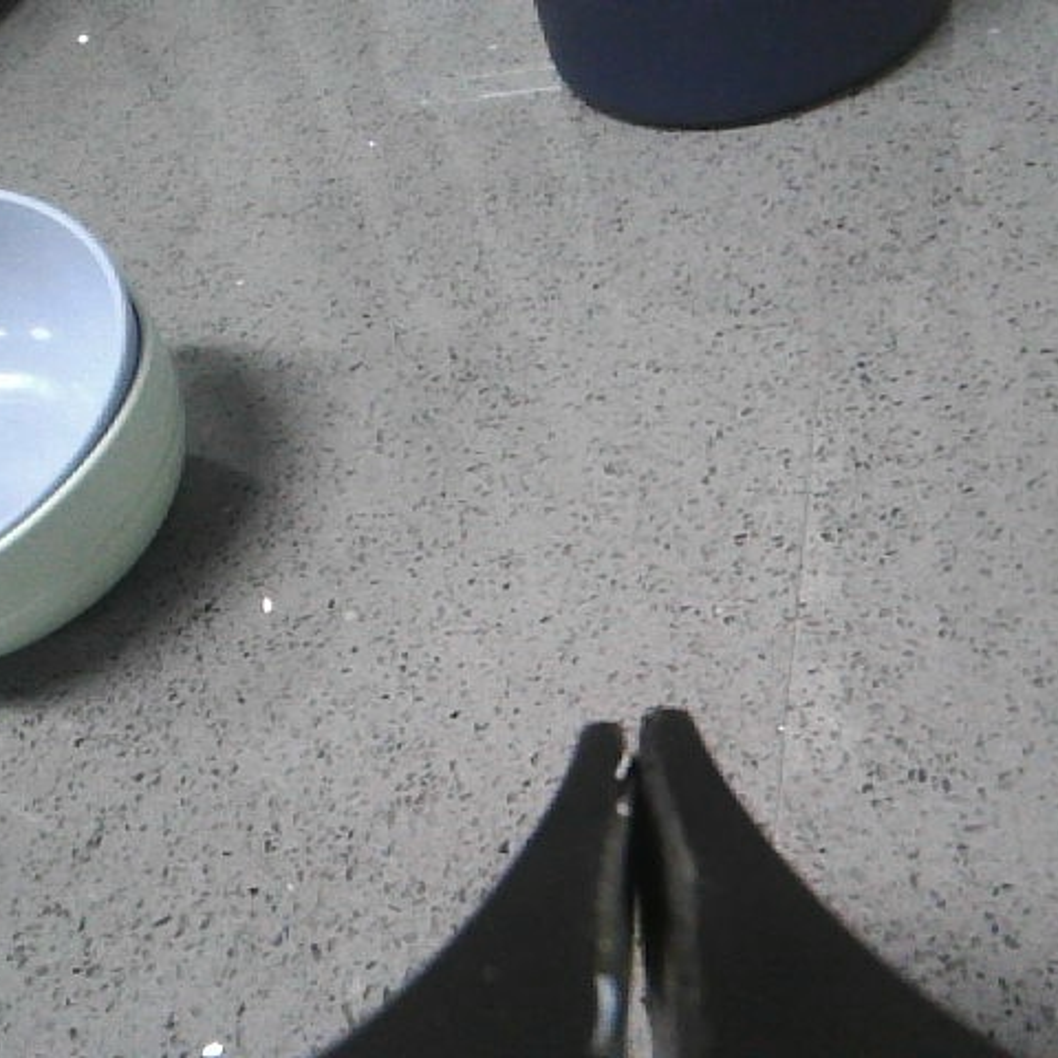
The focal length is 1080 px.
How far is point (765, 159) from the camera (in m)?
0.376
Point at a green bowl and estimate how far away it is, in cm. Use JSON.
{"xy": [62, 552], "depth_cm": 26.9}
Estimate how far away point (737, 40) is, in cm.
36.4
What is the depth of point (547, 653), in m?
0.270
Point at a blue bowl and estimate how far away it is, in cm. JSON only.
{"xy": [7, 373], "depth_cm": 34.6}
